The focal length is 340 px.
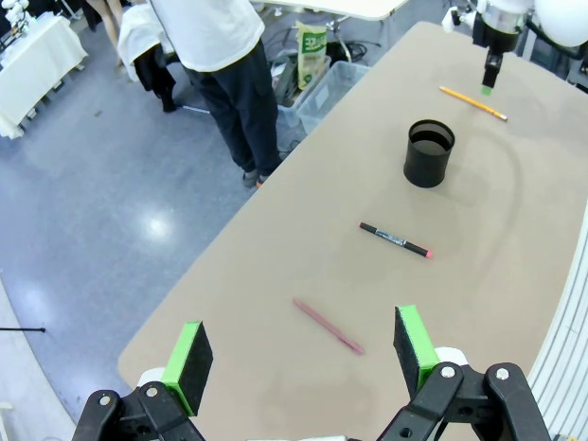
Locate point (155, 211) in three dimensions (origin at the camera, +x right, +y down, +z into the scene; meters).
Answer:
(-0.805, -0.054, 1.895)

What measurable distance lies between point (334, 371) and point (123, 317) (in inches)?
59.03

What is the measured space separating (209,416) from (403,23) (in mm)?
2964

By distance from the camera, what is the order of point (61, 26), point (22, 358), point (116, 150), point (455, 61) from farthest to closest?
point (61, 26)
point (116, 150)
point (22, 358)
point (455, 61)

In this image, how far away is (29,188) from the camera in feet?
7.578

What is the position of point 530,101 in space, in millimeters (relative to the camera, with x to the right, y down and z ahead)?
(582, -295, 669)

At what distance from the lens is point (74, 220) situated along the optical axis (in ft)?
6.582

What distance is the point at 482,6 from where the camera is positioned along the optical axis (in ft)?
1.586

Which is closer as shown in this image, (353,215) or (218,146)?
(353,215)

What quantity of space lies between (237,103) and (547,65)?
7.406 ft

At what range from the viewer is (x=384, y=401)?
0.455 m

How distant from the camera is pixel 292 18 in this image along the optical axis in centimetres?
262.6

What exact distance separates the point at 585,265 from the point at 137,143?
251.5 cm

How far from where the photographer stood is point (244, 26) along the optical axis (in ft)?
3.267

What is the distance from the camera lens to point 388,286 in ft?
1.775

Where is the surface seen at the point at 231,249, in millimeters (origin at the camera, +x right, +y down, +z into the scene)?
(-115, 53, 623)

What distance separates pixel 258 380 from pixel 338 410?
0.443 feet

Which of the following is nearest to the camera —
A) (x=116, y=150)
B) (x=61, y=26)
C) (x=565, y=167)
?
(x=565, y=167)

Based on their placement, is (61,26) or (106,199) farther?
(61,26)

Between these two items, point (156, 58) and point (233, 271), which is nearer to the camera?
point (233, 271)

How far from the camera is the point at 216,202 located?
184.3 centimetres

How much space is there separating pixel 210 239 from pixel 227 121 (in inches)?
24.36

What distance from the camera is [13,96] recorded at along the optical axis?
254.5 centimetres
